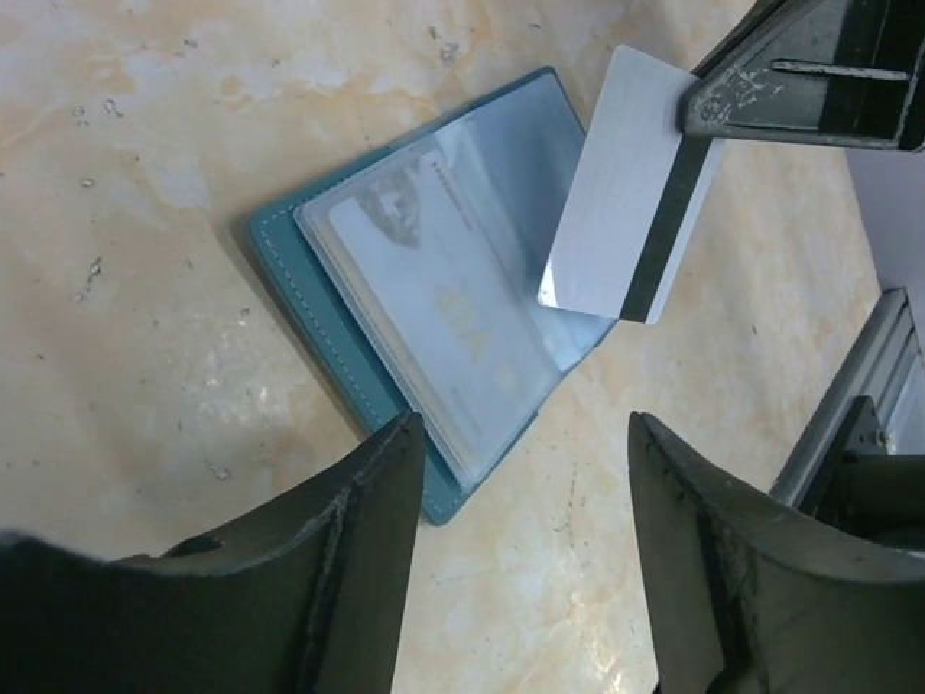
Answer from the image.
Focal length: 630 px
viewer distance to the card holder - 0.16m
the pale card longest visible dimension - 0.09m
